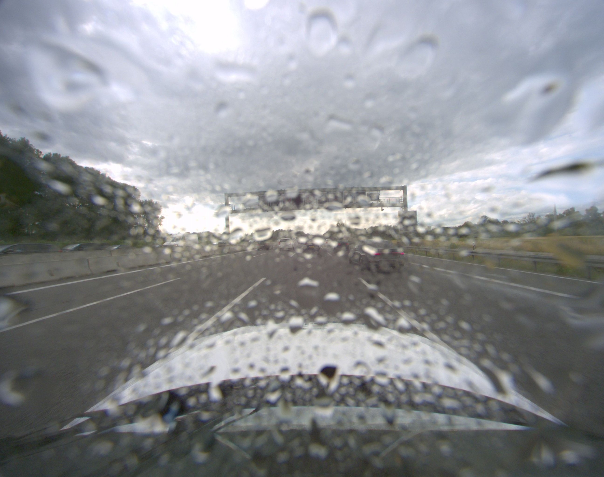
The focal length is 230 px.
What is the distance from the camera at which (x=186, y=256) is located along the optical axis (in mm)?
18554

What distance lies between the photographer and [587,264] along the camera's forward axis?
8.52m

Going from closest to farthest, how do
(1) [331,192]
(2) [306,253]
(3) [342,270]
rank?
(3) [342,270], (2) [306,253], (1) [331,192]

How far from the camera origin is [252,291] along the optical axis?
6.86m

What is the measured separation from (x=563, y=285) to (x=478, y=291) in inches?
129

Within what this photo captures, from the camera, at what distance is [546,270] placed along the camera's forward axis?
10426mm

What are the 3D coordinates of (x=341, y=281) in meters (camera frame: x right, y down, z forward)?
(1.30, 1.61, 8.33)

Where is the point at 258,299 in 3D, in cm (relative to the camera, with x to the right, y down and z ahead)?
(-128, 164, 604)

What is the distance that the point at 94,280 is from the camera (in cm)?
934

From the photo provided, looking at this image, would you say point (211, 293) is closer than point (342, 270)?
Yes

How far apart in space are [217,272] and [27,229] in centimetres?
11316

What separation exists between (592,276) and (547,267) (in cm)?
216

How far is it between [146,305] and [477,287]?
927 centimetres

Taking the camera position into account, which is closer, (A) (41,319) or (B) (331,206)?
(A) (41,319)

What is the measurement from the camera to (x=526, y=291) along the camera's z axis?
6.43 meters

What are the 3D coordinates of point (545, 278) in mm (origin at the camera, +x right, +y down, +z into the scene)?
(9004, 1525, 8501)

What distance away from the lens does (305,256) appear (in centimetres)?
2155

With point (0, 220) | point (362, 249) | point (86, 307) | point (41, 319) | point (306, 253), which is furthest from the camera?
point (0, 220)

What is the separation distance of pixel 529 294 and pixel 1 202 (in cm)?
12333

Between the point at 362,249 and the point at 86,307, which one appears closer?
the point at 86,307

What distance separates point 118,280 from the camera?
9.10m

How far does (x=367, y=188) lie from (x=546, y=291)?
28.5 meters

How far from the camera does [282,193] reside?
3368cm
